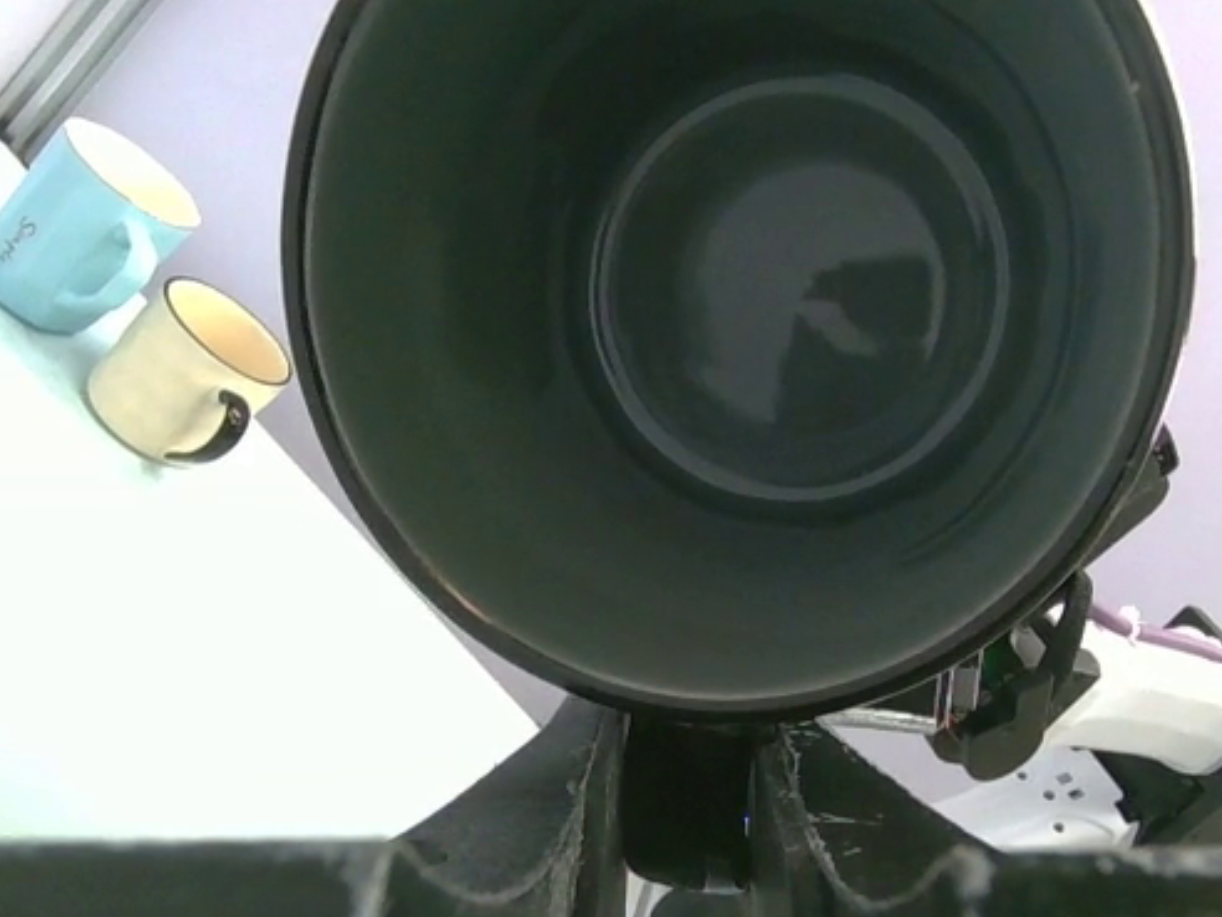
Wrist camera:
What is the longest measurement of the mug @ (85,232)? 12.8 centimetres
